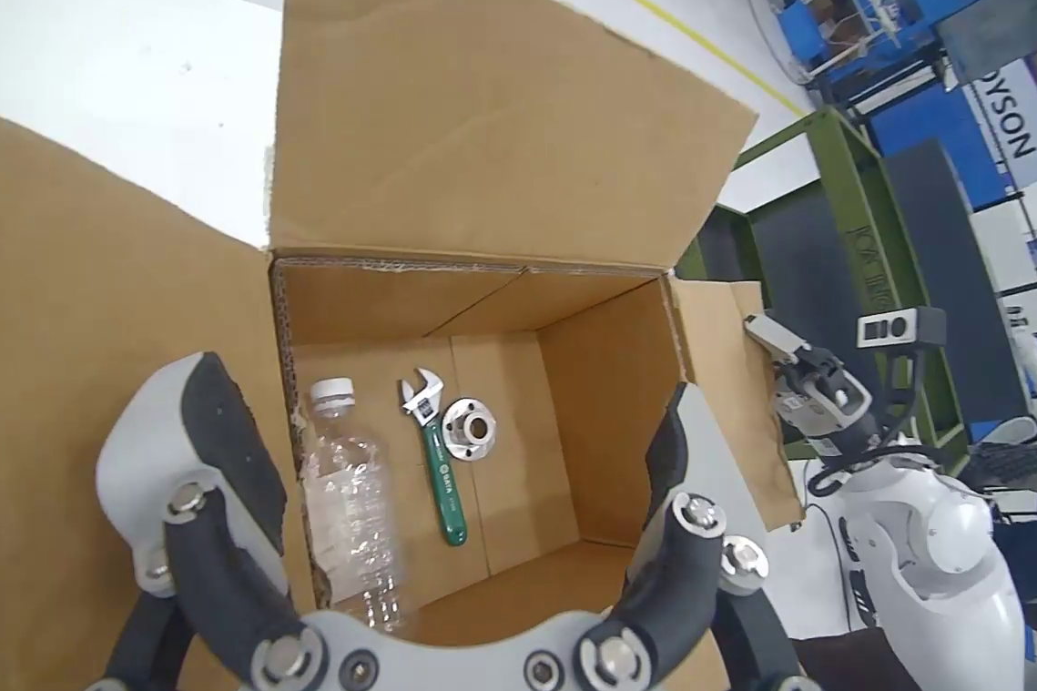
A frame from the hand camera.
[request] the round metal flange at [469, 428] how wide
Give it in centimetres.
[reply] About 5.0 cm.
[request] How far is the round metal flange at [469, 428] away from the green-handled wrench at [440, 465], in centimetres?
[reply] About 4.1 cm.
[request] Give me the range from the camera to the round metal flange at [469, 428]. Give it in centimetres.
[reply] About 38.3 cm.
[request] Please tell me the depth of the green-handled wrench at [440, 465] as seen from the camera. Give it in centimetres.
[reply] About 37.1 cm.
